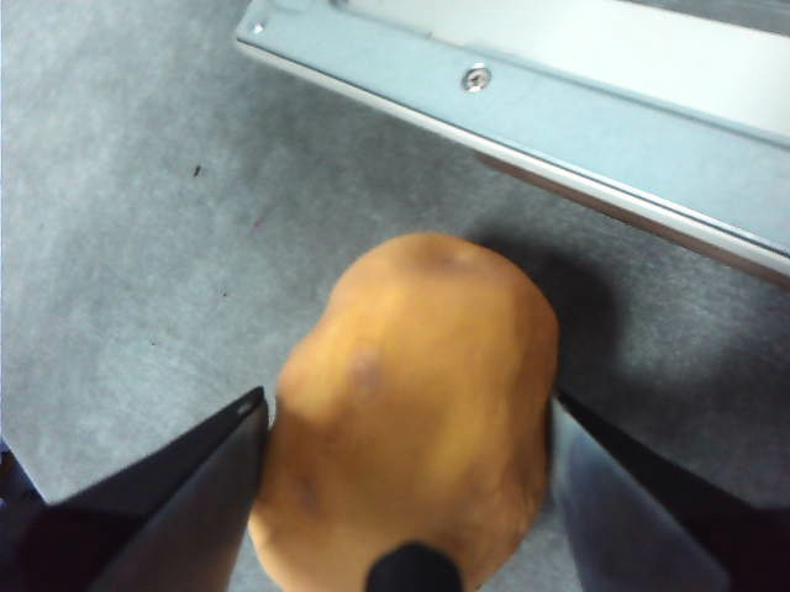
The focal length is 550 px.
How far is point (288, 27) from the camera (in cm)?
16.0
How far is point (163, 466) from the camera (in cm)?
9.1
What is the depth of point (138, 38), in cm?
26.2
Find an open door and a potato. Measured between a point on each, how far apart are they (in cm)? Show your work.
Open door: at (556, 111), depth ≈ 11.7 cm
Potato: at (420, 371), depth ≈ 10.9 cm
Offset across the image ≈ 6.1 cm
Depth offset = 11.7 - 10.9 = 0.8 cm
Straight-line distance = √(offset across the image² + depth offset²) = √(6.1² + 0.8²) = 6.2 cm
